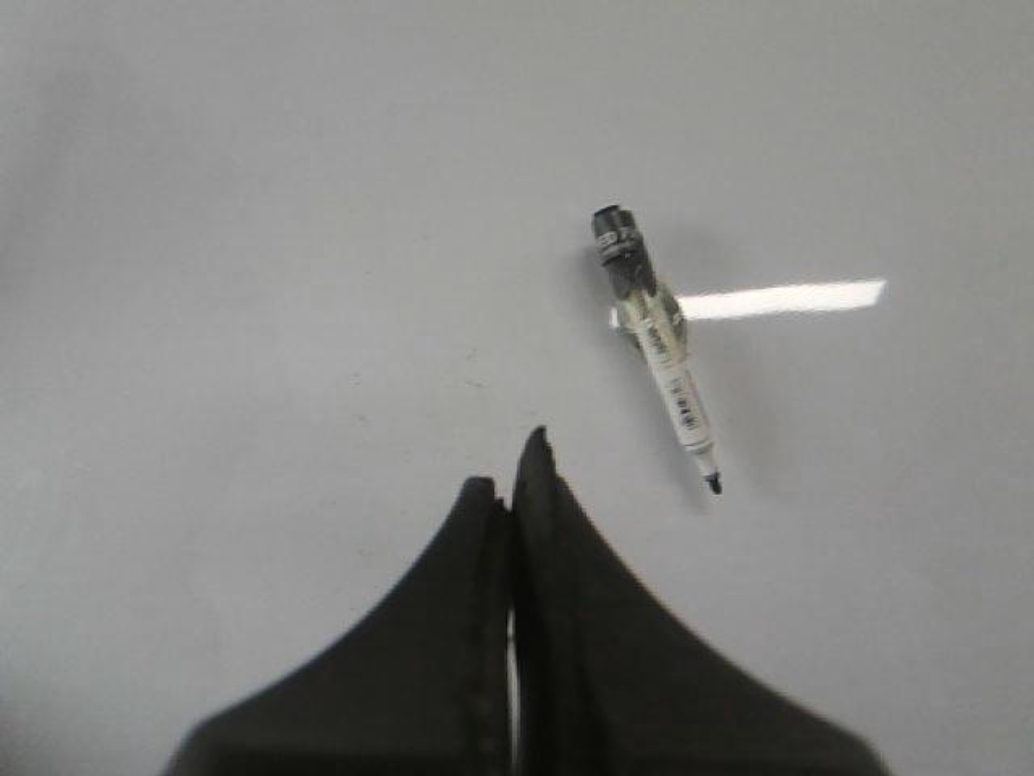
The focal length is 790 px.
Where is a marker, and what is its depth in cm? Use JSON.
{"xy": [651, 316], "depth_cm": 34.8}
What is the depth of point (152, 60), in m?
0.393
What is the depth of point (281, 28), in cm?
38.8
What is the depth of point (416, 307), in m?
0.381
